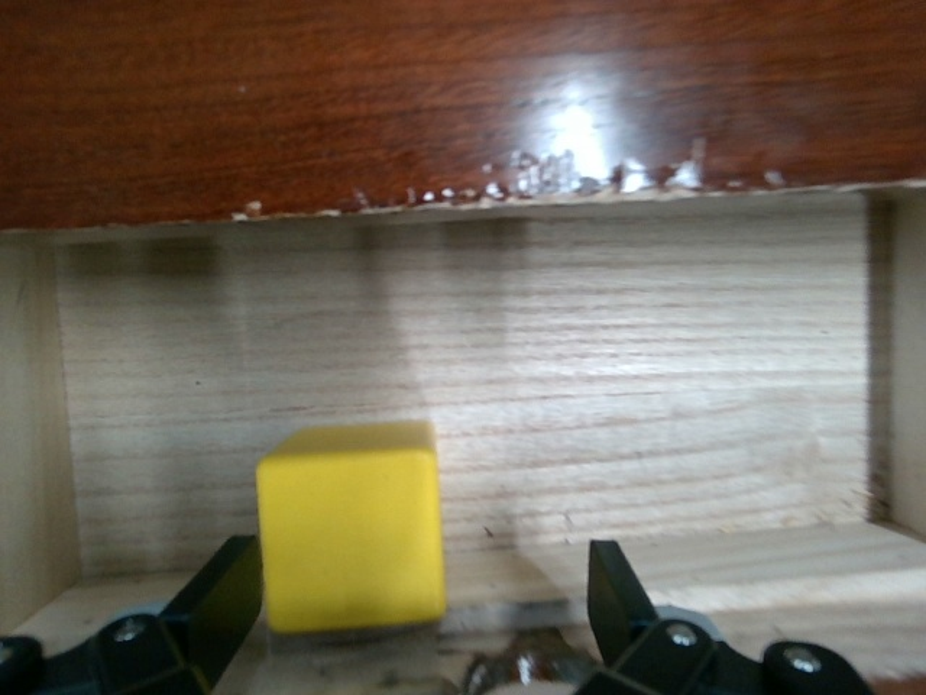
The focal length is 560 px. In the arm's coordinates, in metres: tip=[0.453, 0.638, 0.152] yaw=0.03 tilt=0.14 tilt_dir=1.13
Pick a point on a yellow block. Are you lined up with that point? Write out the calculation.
Yellow block: at (350, 526)
Where the gripper would land: (429, 553)
Gap right in the picture ≈ -0.022 m
Gap up in the picture ≈ 0.012 m
Picture right, in the arm's axes = (cos(yaw), sin(yaw)) = (cos(0.03), sin(0.03)) = (1.000, 0.030)
Picture up, in the arm's axes = (-sin(yaw), cos(yaw)) = (-0.030, 1.000)
Move = gap right × picture right + gap up × picture up = -0.022 × (1.000, 0.030) + 0.012 × (-0.030, 1.000) = (-0.022, 0.011) m
New position = tip + move = (0.453, 0.638) + (-0.022, 0.011) = (0.431, 0.649) m
Distance to move = √((-0.022)² + 0.011²) = 0.025 m
Lined up (within 0.02 m)? 0.025 ≥ 0.02, so no
